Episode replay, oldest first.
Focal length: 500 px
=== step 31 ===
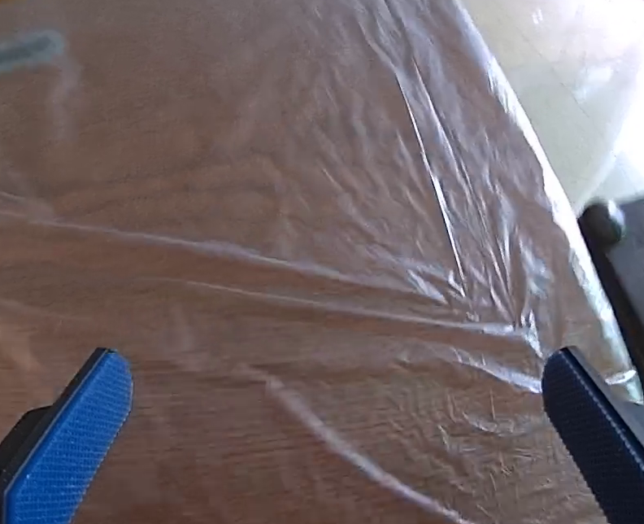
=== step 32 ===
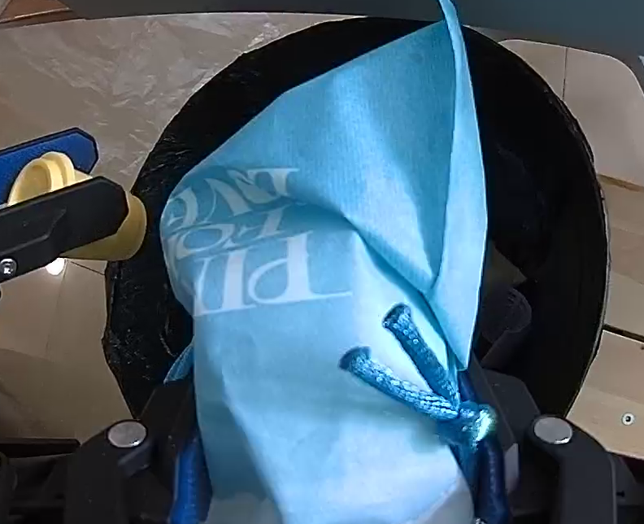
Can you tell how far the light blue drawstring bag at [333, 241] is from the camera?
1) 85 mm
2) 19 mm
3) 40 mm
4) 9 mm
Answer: 1)
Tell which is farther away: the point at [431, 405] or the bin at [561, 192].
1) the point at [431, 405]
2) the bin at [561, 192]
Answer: 2)
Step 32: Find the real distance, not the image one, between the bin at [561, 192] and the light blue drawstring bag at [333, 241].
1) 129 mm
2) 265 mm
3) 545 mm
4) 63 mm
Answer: 1)
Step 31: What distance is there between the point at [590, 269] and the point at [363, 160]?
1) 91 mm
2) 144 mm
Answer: 1)
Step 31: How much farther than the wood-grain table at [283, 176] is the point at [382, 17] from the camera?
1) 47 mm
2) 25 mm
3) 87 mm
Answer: 1)
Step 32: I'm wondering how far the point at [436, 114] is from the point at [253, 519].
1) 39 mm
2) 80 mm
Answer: 2)
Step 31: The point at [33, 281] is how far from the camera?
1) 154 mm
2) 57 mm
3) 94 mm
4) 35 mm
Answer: 1)
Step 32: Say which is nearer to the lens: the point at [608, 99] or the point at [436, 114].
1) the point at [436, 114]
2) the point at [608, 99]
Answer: 1)
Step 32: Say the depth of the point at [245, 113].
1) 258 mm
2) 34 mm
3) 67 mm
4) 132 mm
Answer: 1)
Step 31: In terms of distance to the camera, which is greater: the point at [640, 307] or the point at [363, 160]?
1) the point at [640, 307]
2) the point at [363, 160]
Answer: 1)
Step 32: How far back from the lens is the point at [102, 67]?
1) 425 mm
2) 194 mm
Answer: 1)
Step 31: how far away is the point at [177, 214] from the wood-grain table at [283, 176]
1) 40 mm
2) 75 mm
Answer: 1)
